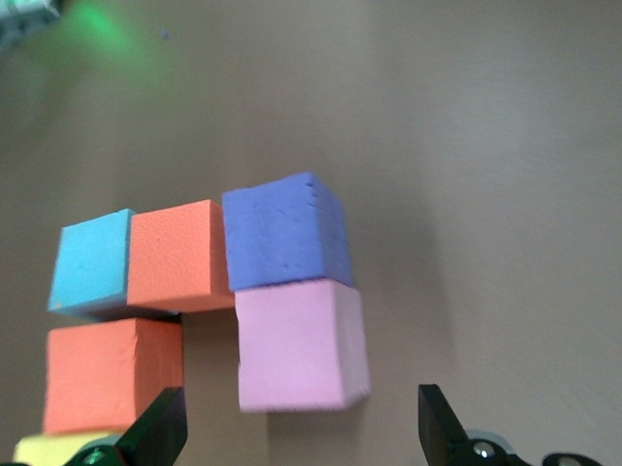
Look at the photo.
- If a tracker's offset is estimated x minus true x (rightward positive), and it put the estimate on the yellow block at (44, 452) when the truth was the orange block at (178, 260), is the offset negative or positive?
- negative
- If the arm swaps the places of the orange block at (178, 260) and the yellow block at (44, 452), which way does the yellow block at (44, 452) travel in the image, left or right?
- right
